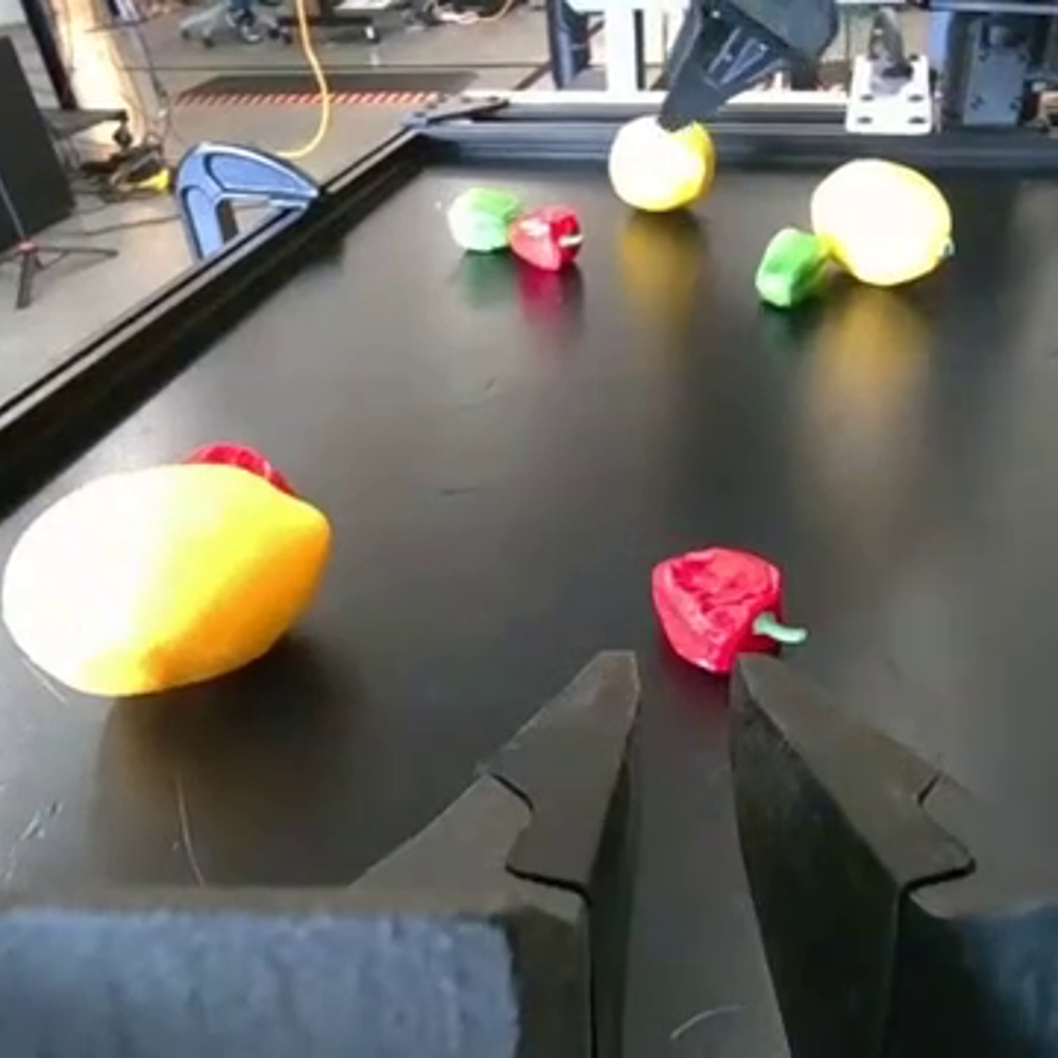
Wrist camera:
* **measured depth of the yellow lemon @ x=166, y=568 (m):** 0.23
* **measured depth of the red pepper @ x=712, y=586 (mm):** 248
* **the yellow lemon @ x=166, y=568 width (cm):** 5
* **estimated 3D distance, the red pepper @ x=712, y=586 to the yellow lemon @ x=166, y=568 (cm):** 14
